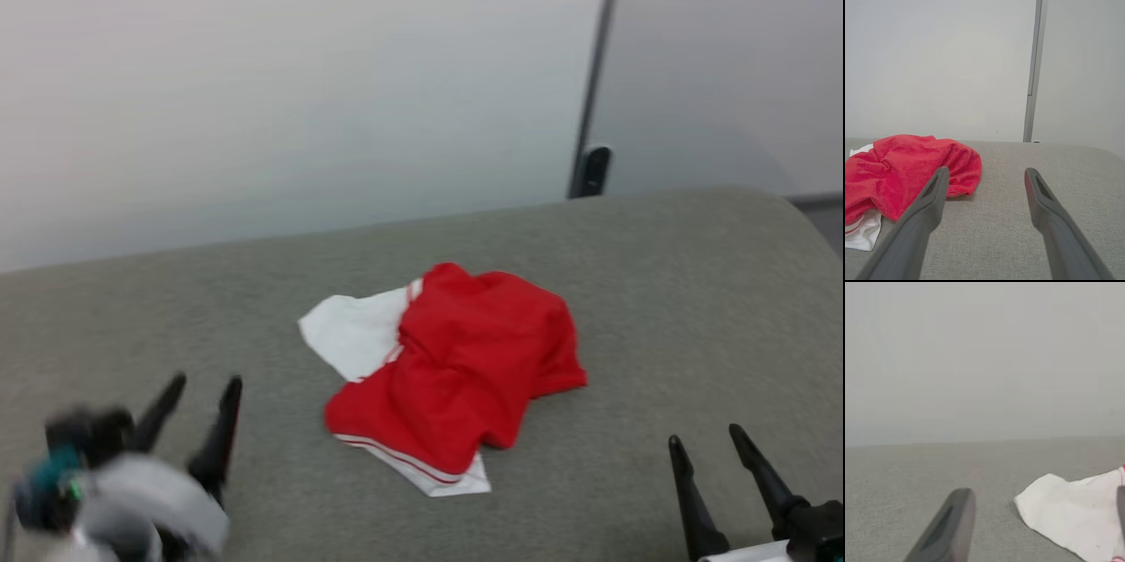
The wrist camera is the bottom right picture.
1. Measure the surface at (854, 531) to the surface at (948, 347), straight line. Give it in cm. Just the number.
34.0
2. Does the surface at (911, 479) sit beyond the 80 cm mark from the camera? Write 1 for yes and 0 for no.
0
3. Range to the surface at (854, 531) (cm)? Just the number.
30.1
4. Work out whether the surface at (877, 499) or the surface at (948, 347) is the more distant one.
surface at (948, 347)
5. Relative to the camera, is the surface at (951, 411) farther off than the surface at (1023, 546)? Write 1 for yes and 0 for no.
1
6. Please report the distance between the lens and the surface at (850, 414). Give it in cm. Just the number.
60.0
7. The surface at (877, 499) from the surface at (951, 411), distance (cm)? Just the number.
31.2
